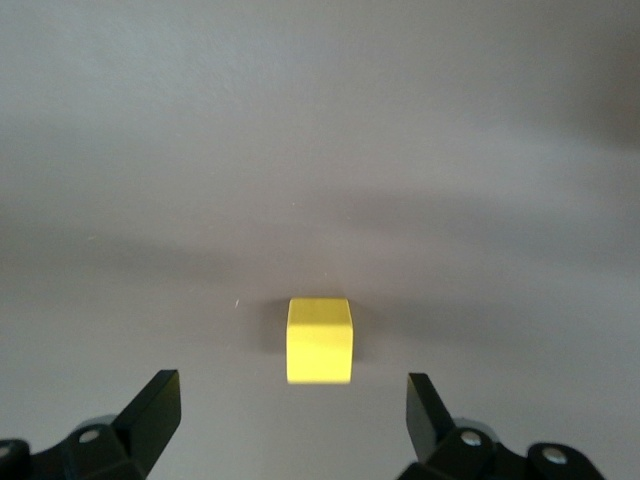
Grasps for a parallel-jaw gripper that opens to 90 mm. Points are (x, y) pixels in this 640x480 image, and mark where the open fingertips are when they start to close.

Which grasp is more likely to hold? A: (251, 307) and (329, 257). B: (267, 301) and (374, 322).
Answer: B

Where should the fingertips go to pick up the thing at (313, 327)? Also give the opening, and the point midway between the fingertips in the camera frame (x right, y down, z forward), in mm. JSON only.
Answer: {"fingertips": [[276, 334], [362, 334]], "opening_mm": 71, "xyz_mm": [-2, 77, 319]}

